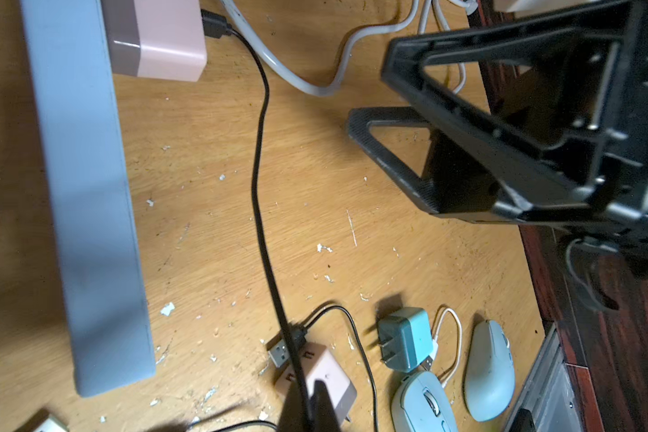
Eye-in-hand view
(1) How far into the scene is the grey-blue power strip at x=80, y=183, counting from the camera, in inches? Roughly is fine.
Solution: About 4 inches
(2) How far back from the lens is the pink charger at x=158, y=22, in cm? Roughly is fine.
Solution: About 14 centimeters
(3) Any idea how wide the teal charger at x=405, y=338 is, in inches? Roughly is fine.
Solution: About 2 inches
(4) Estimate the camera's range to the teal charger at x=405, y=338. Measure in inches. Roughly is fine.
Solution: About 10 inches
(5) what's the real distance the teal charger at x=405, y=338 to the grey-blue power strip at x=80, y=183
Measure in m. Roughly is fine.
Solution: About 0.25 meters
